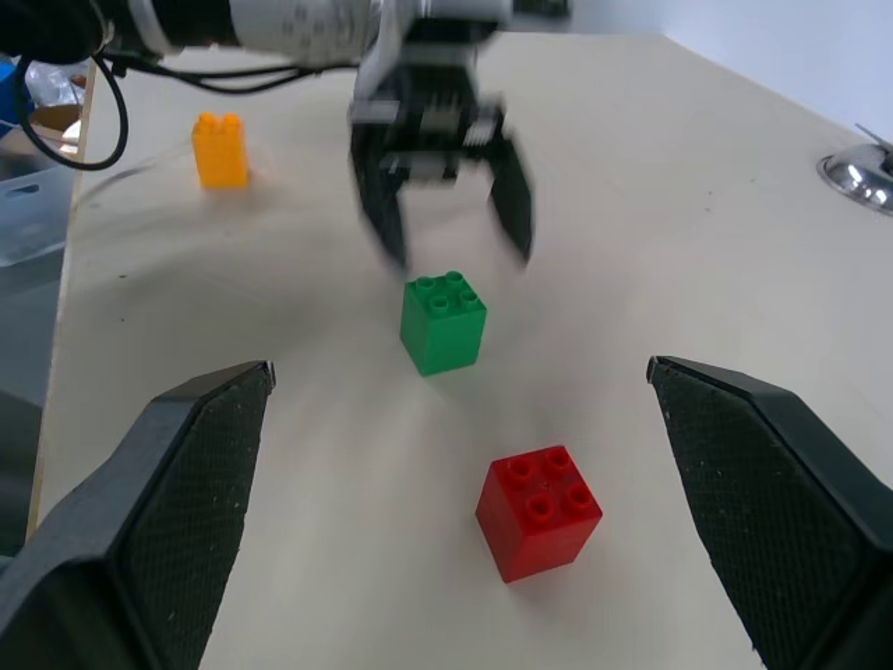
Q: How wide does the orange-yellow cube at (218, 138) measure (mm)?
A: 31
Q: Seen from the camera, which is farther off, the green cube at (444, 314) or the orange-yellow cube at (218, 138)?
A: orange-yellow cube
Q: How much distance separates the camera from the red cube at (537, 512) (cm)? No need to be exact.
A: 18
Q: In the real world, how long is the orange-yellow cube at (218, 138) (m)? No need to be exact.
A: 0.04
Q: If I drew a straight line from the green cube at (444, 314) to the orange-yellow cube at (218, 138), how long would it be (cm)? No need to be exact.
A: 21
